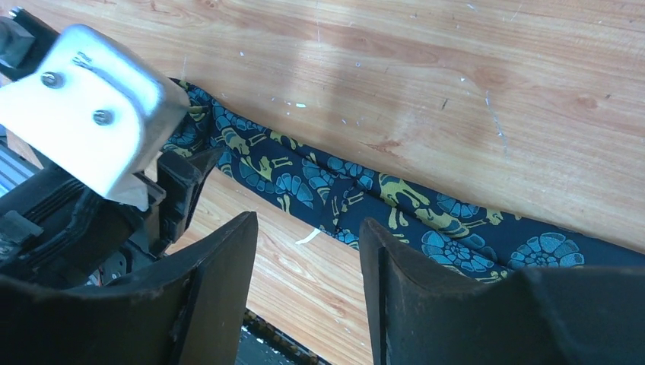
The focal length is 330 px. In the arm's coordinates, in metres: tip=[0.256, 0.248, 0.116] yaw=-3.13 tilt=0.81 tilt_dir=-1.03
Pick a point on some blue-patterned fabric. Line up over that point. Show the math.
Blue-patterned fabric: pixel (482, 241)
Going straight down, the gripper lands at: (373, 183)
Offset right in the picture ≈ 0.072 m
Offset up in the picture ≈ -0.032 m
Picture right, in the arm's axes = (cos(yaw), sin(yaw)) = (cos(-3.13), sin(-3.13)) = (-1.000, -0.012)
Picture up, in the arm's axes = (-sin(yaw), cos(yaw)) = (0.012, -1.000)
Move = offset right × picture right + offset up × picture up = 0.072 × (-1.000, -0.012) + (-0.032) × (0.012, -1.000) = (-0.072, 0.031) m
Goal = tip + move = (0.256, 0.248) + (-0.072, 0.031) = (0.184, 0.279) m
Distance to move = √((-0.072)² + 0.031²) = 0.078 m
Already lined up (within 0.02 m)? 0.078 ≥ 0.02, so no
